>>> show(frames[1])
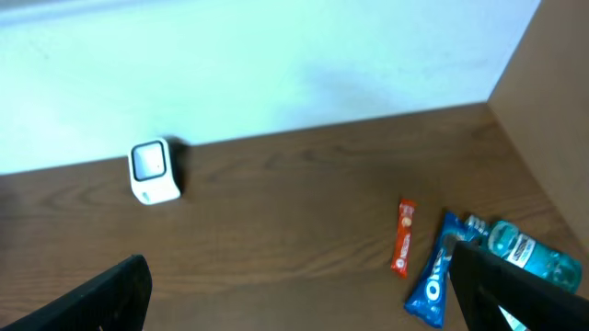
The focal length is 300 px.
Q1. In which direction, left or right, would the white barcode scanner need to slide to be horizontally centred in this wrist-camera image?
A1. Right.

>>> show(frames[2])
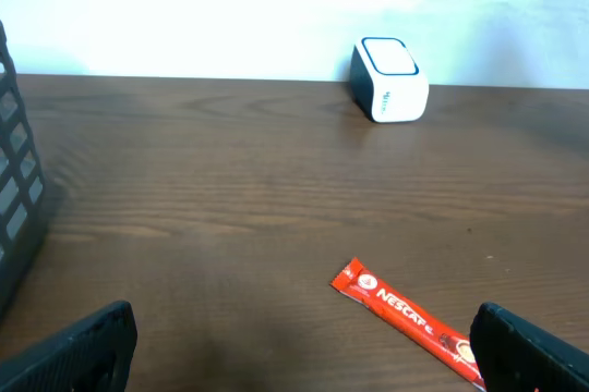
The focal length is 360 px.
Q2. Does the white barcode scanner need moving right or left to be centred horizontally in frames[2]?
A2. Left.

